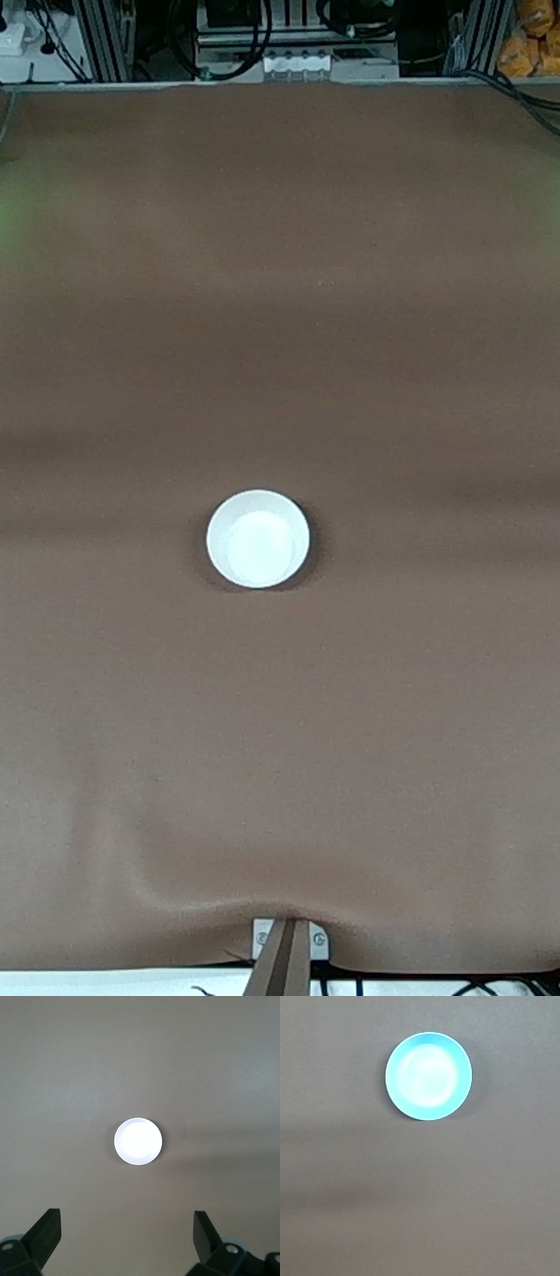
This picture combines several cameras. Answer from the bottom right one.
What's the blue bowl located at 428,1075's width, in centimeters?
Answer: 12.6
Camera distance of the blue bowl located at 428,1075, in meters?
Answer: 0.557
